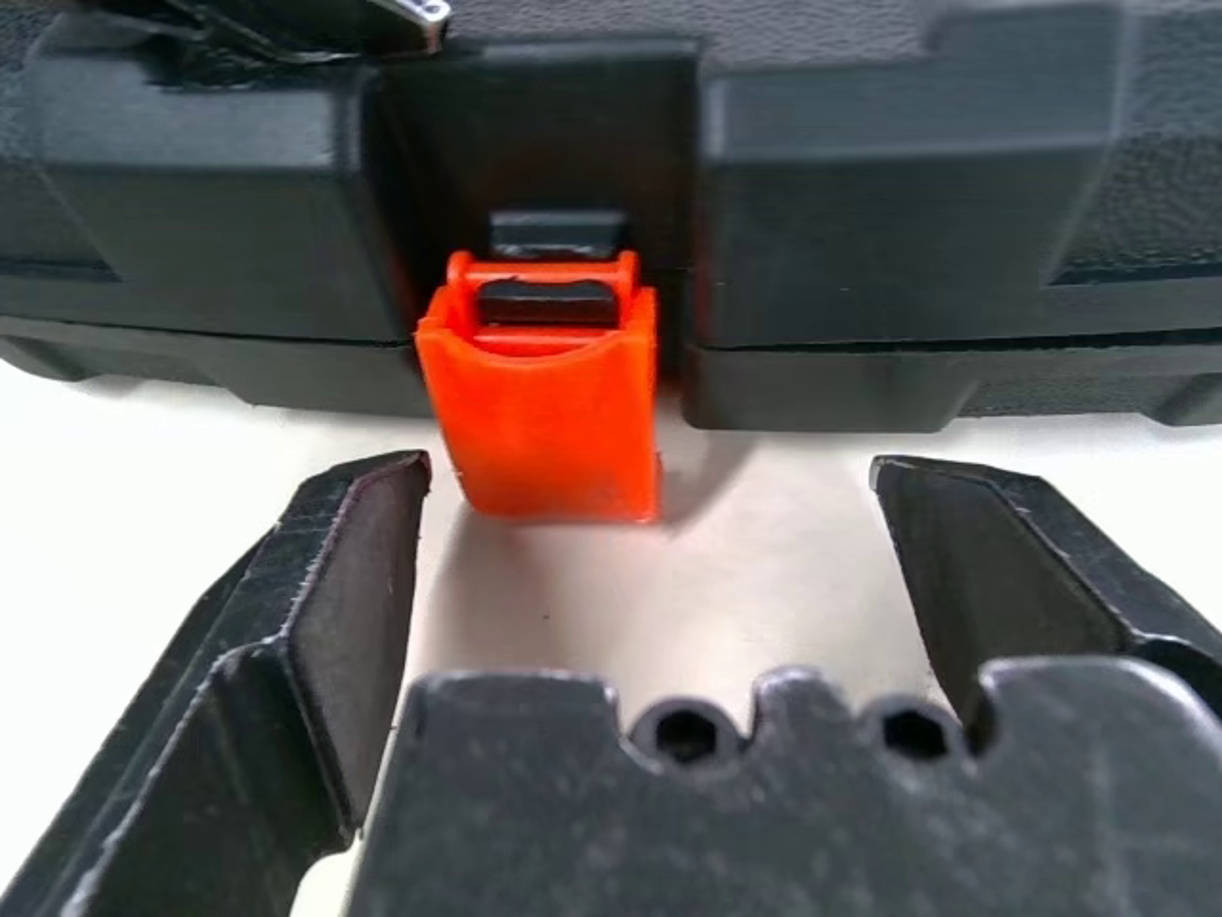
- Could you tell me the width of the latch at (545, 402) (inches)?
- 1.1 inches
